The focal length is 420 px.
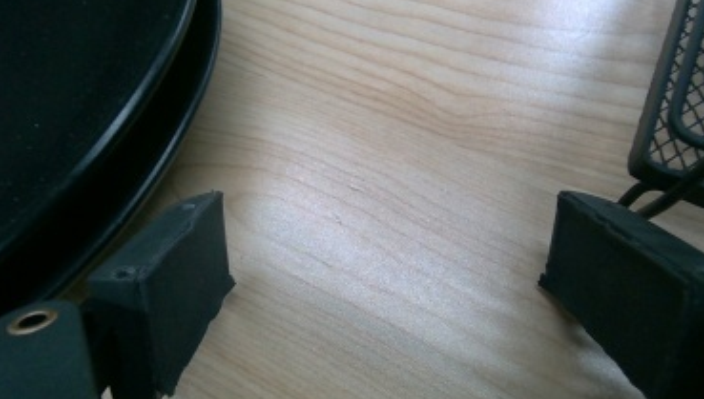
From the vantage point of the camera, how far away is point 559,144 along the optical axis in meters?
0.120

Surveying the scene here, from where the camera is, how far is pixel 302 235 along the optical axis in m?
0.112

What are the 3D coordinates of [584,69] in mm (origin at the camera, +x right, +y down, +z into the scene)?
(76, -42, 133)

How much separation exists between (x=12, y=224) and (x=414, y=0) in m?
0.141

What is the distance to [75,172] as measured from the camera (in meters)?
0.080

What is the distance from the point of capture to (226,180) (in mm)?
121

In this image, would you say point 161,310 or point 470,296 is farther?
point 470,296

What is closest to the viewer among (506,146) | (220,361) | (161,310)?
(161,310)

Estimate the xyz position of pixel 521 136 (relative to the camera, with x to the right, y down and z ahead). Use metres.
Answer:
(0.050, -0.019, 0.122)

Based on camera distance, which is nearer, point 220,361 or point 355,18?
point 220,361

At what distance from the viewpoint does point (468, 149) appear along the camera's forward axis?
12.1 centimetres

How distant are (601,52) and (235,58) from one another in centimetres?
12.5

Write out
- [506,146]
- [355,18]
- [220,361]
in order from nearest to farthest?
[220,361] → [506,146] → [355,18]

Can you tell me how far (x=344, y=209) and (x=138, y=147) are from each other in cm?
5.3

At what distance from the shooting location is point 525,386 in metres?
0.091

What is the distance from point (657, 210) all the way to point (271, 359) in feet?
0.279

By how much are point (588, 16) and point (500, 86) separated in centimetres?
4.8

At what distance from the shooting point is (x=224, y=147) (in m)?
0.127

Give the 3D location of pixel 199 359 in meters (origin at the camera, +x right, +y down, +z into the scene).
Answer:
(-0.036, 0.038, 0.098)

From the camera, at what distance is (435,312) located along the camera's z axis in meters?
0.100

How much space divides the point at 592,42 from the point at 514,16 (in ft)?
0.092

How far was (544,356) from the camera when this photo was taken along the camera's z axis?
0.307 feet

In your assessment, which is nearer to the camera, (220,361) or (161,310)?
(161,310)
